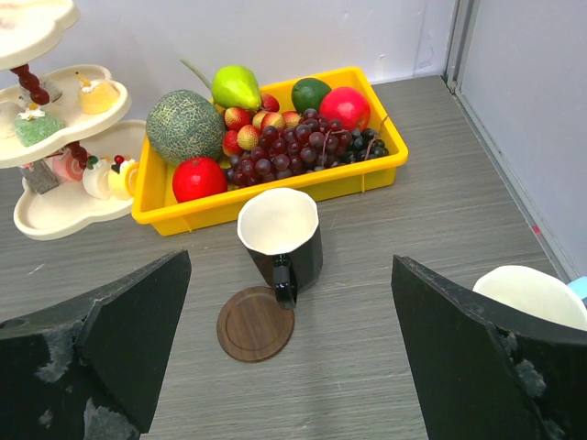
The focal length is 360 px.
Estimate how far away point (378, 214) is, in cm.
48.5
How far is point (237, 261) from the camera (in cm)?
47.1
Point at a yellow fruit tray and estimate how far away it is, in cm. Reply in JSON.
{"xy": [206, 214], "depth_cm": 48.6}
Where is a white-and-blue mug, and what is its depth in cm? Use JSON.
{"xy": [532, 295], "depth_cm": 28.7}
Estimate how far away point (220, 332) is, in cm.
40.6
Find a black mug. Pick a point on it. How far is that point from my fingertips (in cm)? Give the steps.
Where the fingertips would meet: pixel (288, 263), depth: about 14.9 cm
Black mug: pixel (280, 234), depth: about 37.9 cm
Forward = object depth - fingertip depth = 37.9 - 14.9 = 23.0 cm
Right of the fingertips: about -1.3 cm
Down from the fingertips: about -0.3 cm
Straight-line distance = sqrt(forward^2 + right^2 + down^2) = sqrt(23.0^2 + (-1.3)^2 + (-0.3)^2) = 23.0 cm
